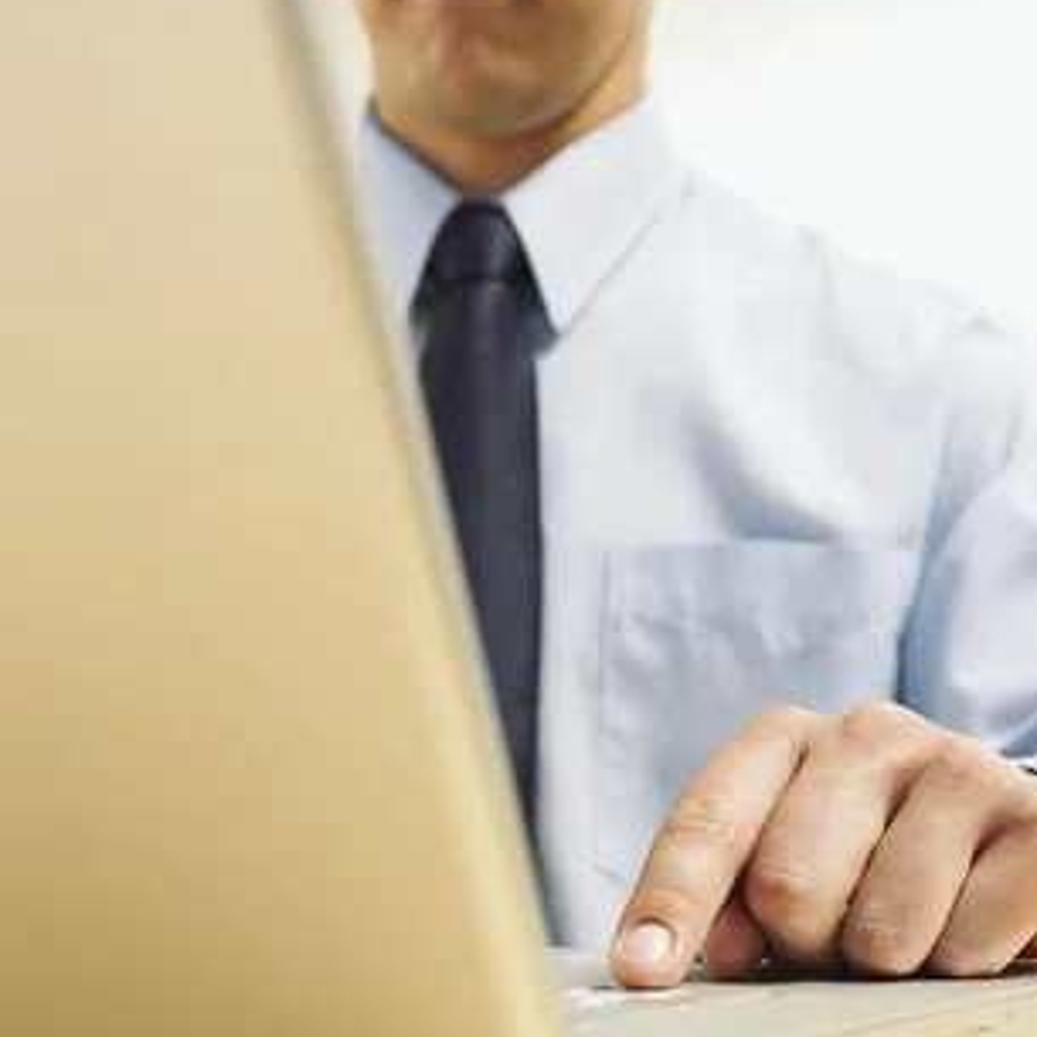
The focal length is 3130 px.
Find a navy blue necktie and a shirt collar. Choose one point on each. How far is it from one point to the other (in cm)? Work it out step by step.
Navy blue necktie: pixel (494, 447), depth ≈ 125.0 cm
Shirt collar: pixel (538, 209), depth ≈ 130.0 cm
Offset across the image ≈ 10.8 cm
Depth offset = 130.0 - 125.0 = 5.0 cm
Total distance = √(offset across the image² + depth offset²) = √(10.8² + 5.0²) = 11.9 cm
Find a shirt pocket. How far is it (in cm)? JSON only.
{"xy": [729, 661], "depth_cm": 127.1}
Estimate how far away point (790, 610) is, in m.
1.271
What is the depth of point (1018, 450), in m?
1.295
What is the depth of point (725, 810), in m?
0.852
